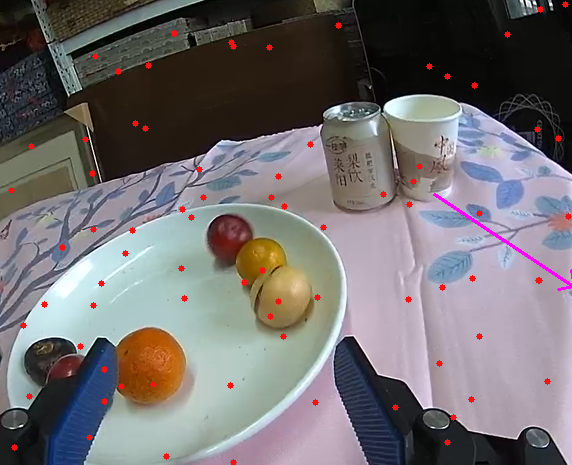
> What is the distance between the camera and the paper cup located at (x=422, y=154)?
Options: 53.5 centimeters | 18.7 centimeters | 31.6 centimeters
31.6 centimeters
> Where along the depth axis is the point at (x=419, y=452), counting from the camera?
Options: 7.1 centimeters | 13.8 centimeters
7.1 centimeters
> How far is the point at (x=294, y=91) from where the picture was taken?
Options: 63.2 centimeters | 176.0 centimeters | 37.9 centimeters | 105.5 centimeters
105.5 centimeters
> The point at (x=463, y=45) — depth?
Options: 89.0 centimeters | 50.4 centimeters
89.0 centimeters
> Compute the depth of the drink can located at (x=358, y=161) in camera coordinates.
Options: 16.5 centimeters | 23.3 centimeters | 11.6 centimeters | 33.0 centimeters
33.0 centimeters
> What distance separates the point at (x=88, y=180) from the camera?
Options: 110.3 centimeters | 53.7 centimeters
110.3 centimeters
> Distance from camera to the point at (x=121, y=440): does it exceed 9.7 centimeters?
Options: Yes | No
Yes
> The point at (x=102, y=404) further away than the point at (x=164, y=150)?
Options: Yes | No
No
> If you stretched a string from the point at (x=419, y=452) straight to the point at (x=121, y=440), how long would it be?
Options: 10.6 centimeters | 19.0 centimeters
19.0 centimeters
